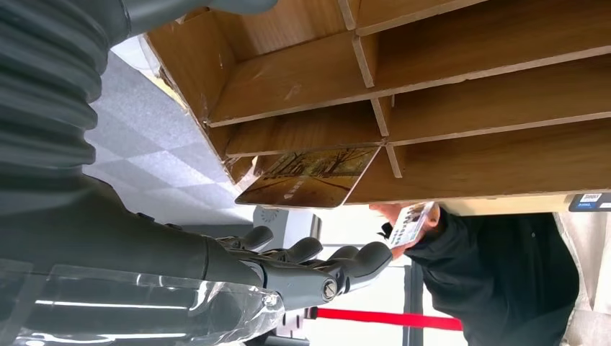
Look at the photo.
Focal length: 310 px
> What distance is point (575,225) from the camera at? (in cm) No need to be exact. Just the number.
58
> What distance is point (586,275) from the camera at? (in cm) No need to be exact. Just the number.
57
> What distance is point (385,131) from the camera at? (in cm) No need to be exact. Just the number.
15
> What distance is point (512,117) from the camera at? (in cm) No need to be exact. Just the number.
13
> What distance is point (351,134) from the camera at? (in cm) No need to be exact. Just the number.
16
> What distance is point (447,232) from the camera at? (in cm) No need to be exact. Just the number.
47
